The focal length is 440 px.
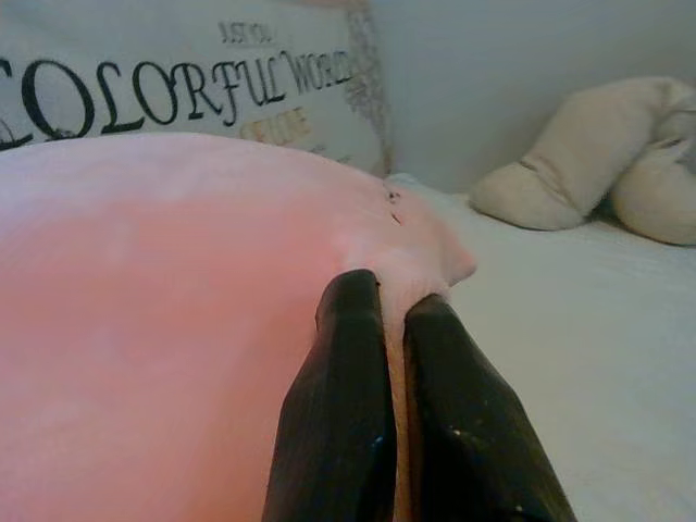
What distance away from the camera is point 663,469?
41.6 centimetres

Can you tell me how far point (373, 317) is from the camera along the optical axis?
0.07 m

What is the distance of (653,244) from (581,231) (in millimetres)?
131

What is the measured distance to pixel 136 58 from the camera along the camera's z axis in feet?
1.38

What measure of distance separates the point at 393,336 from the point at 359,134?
854 mm

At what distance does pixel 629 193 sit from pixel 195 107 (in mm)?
849

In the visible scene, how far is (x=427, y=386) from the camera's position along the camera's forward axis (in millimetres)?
64

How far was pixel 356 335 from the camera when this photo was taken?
6.9 cm

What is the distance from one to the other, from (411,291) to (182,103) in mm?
457

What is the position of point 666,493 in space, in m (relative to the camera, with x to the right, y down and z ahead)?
(0.283, 0.212, 0.395)

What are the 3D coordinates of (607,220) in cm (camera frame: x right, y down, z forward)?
(56.2, -8.1, 95.8)

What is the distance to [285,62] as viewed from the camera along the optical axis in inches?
26.37

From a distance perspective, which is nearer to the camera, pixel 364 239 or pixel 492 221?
pixel 364 239

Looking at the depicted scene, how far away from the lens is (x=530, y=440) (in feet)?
0.20

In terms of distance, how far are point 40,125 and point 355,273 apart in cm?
36.0

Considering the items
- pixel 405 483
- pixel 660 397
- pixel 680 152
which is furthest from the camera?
pixel 680 152

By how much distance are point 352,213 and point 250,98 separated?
1.585ft

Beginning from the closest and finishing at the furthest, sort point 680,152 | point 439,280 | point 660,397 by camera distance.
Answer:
point 439,280, point 660,397, point 680,152

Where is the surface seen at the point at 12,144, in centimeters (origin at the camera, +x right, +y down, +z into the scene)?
(-24.9, -8.3, 32.0)

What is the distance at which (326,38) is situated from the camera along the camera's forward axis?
2.694 feet

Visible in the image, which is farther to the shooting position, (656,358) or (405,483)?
(656,358)

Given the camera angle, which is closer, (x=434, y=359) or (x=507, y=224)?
(x=434, y=359)

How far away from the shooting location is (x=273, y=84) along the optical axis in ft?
2.06
